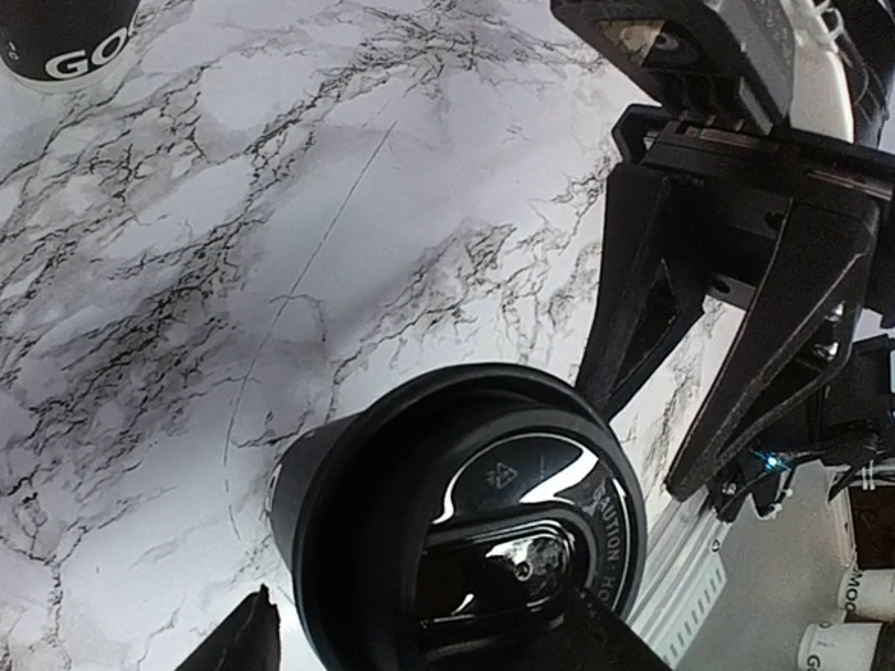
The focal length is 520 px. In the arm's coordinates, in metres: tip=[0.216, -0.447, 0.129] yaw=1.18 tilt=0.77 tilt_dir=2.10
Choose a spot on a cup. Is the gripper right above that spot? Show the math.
Cup: at (58, 26)
Spot straight below the gripper: (420, 619)
Gap right in the picture: about -0.106 m
Gap up in the picture: about 0.176 m
Picture right, in the arm's axes = (cos(yaw), sin(yaw)) = (cos(1.18), sin(1.18)) = (0.381, 0.925)
Picture up, in the arm's axes = (-sin(yaw), cos(yaw)) = (-0.925, 0.381)
Move = gap right * picture right + gap up * picture up = -0.106 * (0.381, 0.925) + 0.176 * (-0.925, 0.381) = (-0.203, -0.031) m
Goal = tip + move = (0.216, -0.447) + (-0.203, -0.031) = (0.013, -0.478) m
Distance to move = sqrt((-0.203)^2 + (-0.031)^2) = 0.205 m
Lined up (within 0.02 m)? 0.205 >= 0.02, so no
